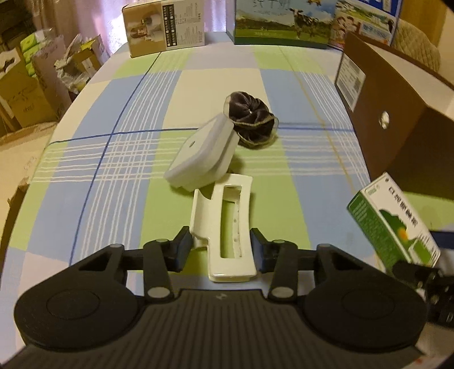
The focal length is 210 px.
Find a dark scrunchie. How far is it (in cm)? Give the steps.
Location: (250, 119)
Opposite edges: (242, 91), (263, 145)
Size in the image = sqrt((263 - 242)**2 + (145 - 91)**2) = 58 px
Physical size ~ 6.6 cm
Distance = focal length * physical size / size in the image = 210 * 6.6 / 58 = 23.9 cm
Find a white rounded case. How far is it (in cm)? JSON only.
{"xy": [204, 150], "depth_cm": 15.9}
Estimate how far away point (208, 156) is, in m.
0.158
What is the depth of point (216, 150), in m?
0.162
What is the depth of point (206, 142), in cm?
16.3
